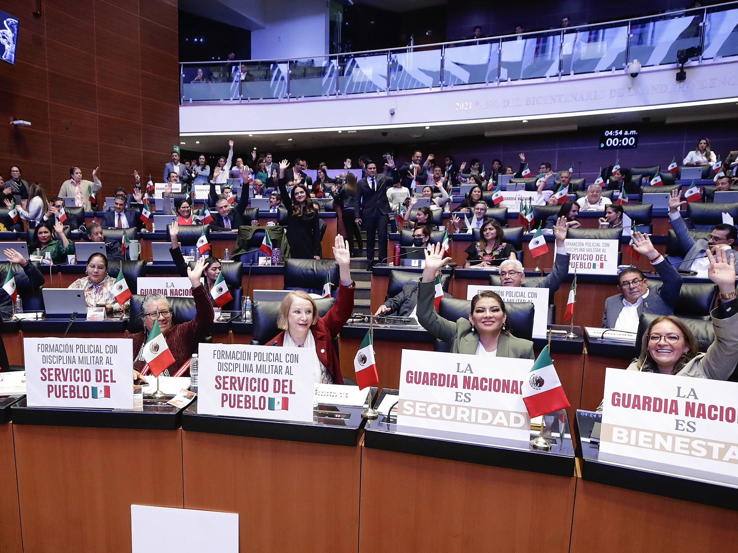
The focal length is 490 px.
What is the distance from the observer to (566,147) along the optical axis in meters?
13.5

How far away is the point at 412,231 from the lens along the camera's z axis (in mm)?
6176

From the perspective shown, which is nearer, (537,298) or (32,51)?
(537,298)

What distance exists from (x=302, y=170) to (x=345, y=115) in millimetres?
2253

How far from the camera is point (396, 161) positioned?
15.6 metres

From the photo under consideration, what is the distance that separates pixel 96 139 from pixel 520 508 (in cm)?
1147

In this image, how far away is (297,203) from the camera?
5.66m

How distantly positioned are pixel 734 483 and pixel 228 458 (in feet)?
5.88

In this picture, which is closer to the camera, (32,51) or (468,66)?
(32,51)

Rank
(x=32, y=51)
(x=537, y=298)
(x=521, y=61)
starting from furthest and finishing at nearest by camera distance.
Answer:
1. (x=521, y=61)
2. (x=32, y=51)
3. (x=537, y=298)

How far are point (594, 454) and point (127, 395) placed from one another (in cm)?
188

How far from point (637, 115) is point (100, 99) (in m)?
12.5

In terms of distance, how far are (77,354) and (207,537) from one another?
0.97m

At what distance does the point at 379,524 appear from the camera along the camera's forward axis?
1.93 metres

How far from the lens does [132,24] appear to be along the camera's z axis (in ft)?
36.0

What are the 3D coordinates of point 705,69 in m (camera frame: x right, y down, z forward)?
(6.86, -4.23, 10.38)

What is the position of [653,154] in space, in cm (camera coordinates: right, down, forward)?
(719, -310, 1278)

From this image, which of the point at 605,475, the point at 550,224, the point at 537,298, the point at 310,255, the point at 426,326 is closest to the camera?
the point at 605,475

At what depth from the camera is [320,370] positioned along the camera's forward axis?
2.63 meters

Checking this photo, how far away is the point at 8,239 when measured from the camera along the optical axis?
21.2 feet

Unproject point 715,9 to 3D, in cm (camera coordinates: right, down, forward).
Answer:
(680, -527, 999)

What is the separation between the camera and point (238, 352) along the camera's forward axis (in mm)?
1997

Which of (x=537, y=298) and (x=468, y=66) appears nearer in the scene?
(x=537, y=298)
